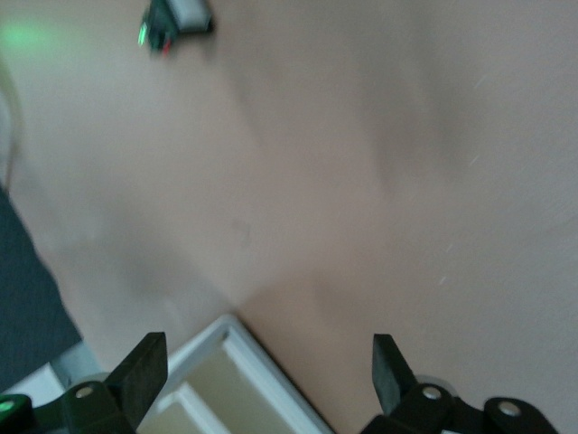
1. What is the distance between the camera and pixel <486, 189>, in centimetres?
20.3 centimetres.
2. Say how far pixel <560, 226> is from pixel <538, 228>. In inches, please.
Best guess: 0.4 inches.
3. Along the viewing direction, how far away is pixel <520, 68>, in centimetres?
Its depth is about 17.4 centimetres.
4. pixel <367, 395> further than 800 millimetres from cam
no
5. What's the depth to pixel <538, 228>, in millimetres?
Close to 197 millimetres.
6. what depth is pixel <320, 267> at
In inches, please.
11.5 inches or so.
